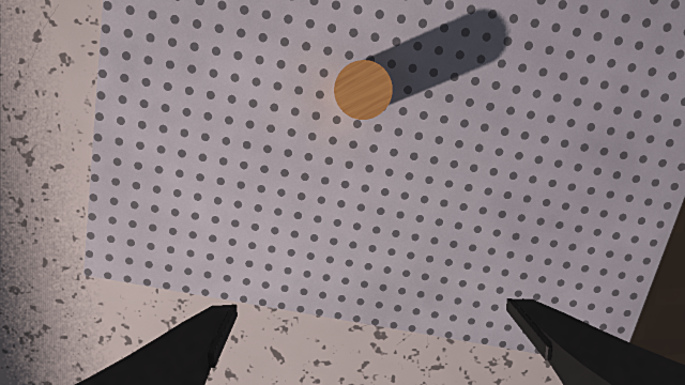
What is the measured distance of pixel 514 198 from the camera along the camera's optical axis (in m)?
0.27

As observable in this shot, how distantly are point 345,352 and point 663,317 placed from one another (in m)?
1.23

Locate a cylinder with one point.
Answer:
(363,90)

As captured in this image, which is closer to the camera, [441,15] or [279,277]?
[441,15]

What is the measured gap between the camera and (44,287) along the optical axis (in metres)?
0.28

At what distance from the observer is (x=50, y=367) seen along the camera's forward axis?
0.29 metres

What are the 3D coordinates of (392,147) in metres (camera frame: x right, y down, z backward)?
(0.028, -0.026, -0.257)

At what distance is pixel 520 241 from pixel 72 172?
26.4 cm

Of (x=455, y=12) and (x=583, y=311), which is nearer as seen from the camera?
(x=455, y=12)

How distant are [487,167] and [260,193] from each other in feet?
0.43

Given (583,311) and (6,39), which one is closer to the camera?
(6,39)

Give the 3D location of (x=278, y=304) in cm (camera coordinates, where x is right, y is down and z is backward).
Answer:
(-3.9, 6.9, -27.9)

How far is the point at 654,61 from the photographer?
0.25m

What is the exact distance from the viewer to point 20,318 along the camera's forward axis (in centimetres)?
28.0

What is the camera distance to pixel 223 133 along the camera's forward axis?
25.5cm

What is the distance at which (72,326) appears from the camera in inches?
11.11

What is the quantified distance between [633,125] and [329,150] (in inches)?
6.76

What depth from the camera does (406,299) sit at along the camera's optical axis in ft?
0.92
